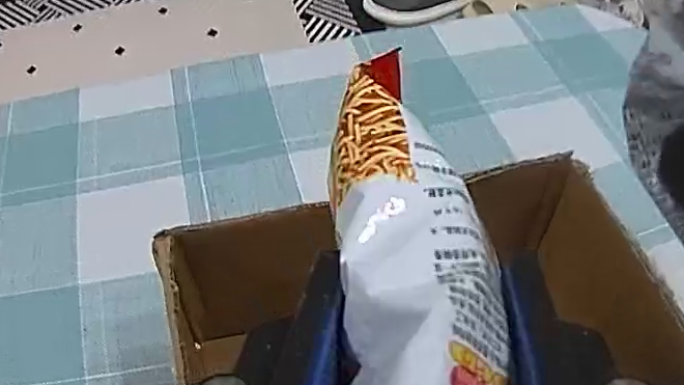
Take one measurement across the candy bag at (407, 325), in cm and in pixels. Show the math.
True size ≈ 2.6 cm
Edges: (343, 326), (506, 325)
Size in pixels = sqrt((506 - 343)^2 + (326 - 325)^2) = 163 px
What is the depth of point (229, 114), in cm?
47.3
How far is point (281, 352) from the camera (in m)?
0.087
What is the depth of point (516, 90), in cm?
50.5
